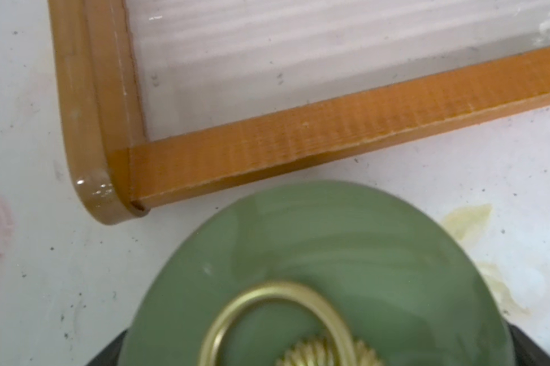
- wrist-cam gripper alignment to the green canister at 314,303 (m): left: 0.001 / up: 0.039
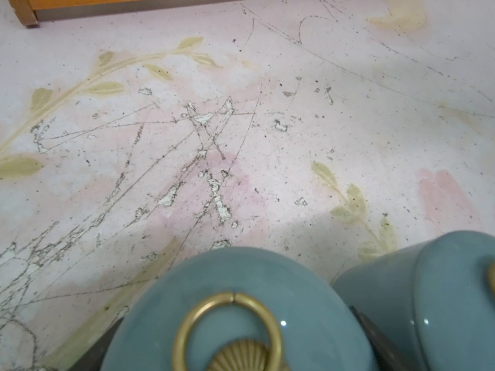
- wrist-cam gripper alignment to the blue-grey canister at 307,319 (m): right: 0.018 / up: 0.027
